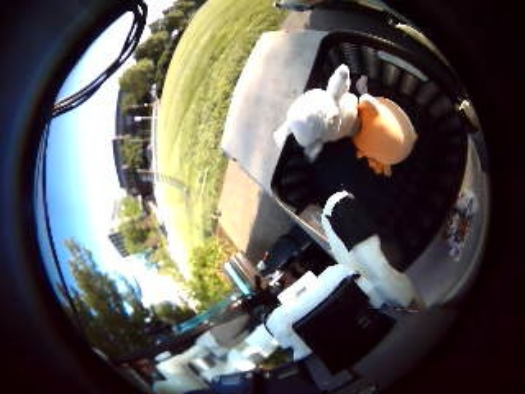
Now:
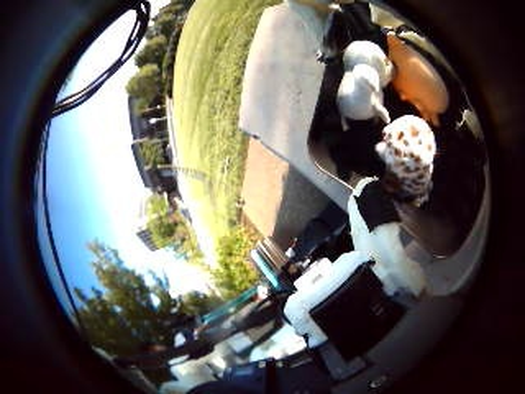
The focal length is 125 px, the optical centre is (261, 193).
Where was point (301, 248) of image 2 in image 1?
[272, 261]
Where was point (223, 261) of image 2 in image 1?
[197, 273]
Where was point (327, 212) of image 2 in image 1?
[295, 230]
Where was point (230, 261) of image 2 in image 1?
[204, 273]
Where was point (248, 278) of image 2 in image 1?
[222, 290]
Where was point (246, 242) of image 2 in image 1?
[221, 253]
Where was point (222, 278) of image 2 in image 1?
[195, 289]
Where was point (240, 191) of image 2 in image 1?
[217, 203]
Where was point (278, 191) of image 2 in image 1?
[253, 205]
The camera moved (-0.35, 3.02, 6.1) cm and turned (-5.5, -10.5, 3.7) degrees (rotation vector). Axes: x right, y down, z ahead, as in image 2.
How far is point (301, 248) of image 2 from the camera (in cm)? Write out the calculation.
Same point in image 1: (272, 261)
Lens distortion: too large to triangulate
Depth ~ 54.1 cm
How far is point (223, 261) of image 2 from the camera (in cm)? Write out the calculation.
Same point in image 1: (197, 273)
Lens distortion: too large to triangulate
Depth ~ 178.5 cm
